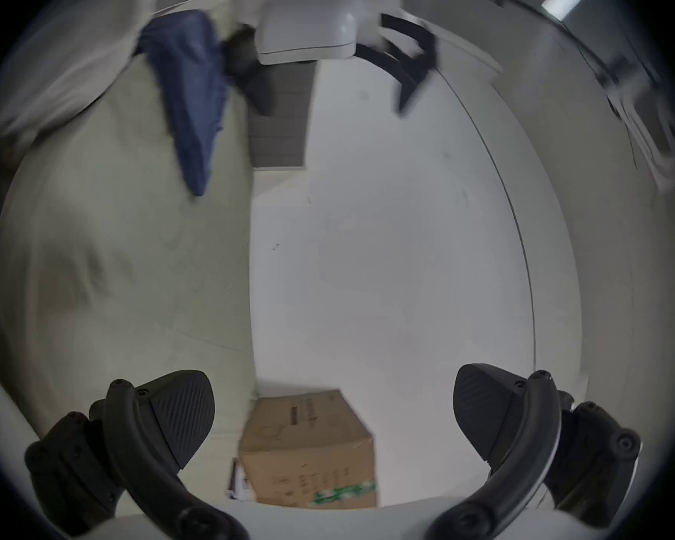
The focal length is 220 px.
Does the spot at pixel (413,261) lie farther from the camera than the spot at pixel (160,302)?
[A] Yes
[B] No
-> A
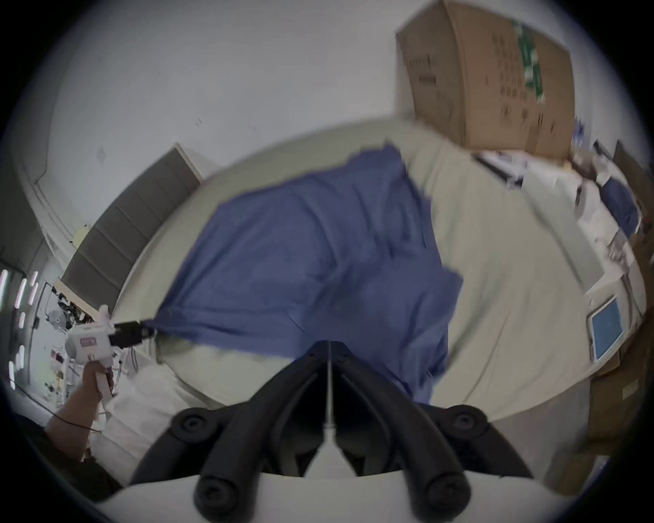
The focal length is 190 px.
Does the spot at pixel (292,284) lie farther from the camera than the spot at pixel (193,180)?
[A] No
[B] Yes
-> A
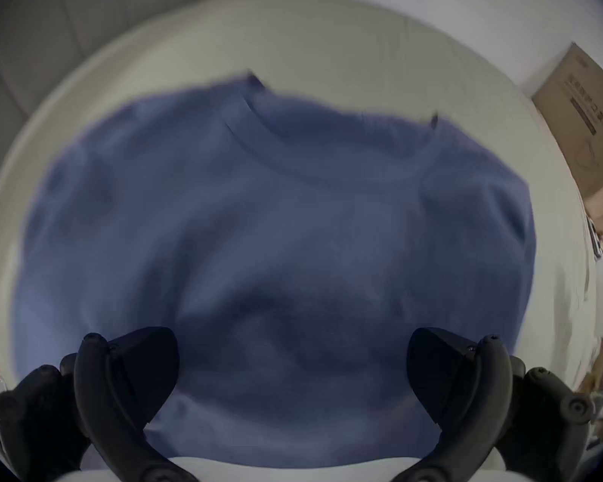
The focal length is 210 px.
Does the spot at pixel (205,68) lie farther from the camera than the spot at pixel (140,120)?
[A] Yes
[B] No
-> A
